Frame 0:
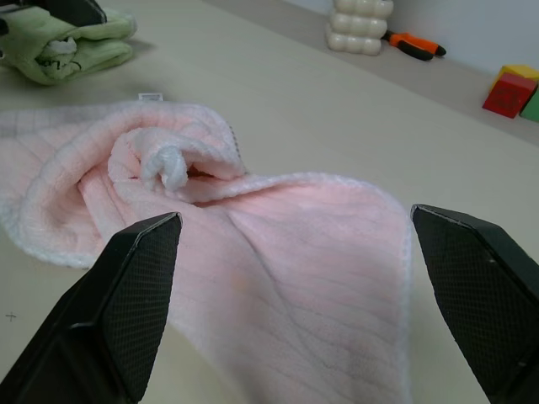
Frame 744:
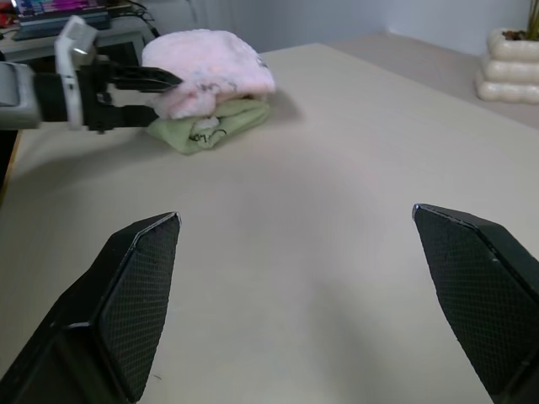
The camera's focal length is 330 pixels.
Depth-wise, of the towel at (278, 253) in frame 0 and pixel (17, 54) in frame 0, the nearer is the towel at (278, 253) in frame 0.
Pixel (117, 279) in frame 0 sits 63 mm from the camera.
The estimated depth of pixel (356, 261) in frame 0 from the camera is 212 mm.
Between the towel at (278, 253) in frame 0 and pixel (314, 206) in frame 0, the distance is 58 mm.
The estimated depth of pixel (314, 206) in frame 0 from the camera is 248 mm.
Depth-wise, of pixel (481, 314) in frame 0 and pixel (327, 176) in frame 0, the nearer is pixel (481, 314) in frame 0.
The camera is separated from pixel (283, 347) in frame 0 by 165 mm.
